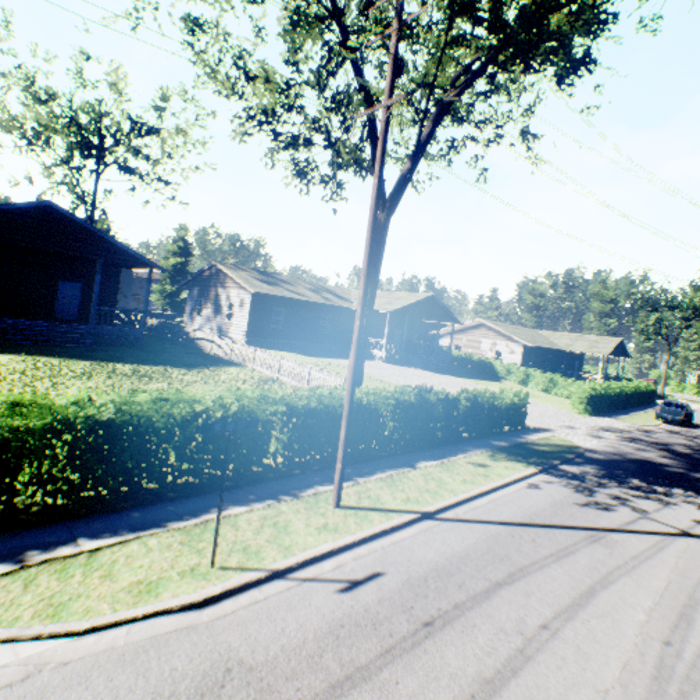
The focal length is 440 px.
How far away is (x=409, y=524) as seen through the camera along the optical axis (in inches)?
384

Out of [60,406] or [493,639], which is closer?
[493,639]

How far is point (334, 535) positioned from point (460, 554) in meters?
2.45

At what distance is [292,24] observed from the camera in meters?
11.6

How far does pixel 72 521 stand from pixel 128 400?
219 cm

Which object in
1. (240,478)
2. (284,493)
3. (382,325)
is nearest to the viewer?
(284,493)

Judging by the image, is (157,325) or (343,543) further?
(157,325)

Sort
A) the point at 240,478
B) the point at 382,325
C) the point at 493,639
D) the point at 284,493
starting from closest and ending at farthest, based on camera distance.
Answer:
the point at 493,639
the point at 284,493
the point at 240,478
the point at 382,325

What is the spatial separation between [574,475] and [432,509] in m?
7.29

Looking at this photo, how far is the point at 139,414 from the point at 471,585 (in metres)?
6.89

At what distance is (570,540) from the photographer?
973cm

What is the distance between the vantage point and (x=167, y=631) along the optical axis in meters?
5.92

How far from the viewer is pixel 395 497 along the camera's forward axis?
35.7 ft

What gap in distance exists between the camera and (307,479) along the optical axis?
11500 mm

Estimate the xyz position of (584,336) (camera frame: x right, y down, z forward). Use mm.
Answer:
(29381, -1711, 53736)

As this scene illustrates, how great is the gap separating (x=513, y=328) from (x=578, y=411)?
2237cm

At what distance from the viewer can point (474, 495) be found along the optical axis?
11746 millimetres

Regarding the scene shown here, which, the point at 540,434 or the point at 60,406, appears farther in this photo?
the point at 540,434

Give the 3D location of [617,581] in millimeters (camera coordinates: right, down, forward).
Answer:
(4993, 4285, 8207)

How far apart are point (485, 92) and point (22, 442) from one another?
16657 millimetres

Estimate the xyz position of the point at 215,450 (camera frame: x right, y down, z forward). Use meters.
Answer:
(-2.94, 2.21, 10.25)

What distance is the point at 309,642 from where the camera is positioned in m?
5.97

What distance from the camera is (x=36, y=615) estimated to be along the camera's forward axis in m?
5.87
